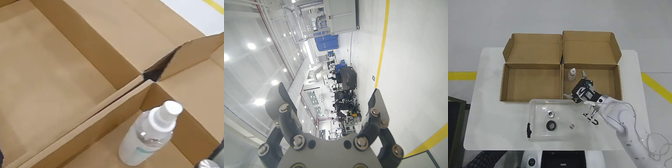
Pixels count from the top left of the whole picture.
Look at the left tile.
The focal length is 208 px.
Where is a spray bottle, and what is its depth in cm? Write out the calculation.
Pixel: (147, 136)
Edge pixels: (135, 121), (166, 144)
Size in pixels = √((166 − 135)² + (144 − 121)²) = 39 px
Actual size ≈ 3.9 cm
Depth = focal length × actual size / size in pixels = 208 × 3.9 / 39 = 20.8 cm
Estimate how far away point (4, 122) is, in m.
0.296
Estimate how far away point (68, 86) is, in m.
0.335
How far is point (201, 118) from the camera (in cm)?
25.6
